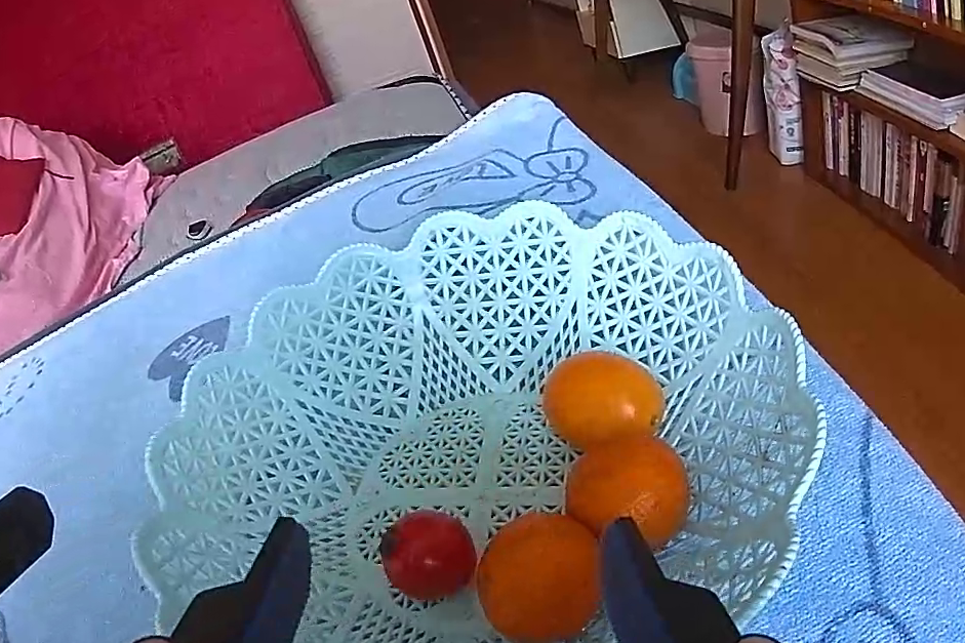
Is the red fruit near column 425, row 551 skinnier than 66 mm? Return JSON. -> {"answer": true}
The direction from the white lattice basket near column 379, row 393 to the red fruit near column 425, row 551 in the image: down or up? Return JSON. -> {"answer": "down"}
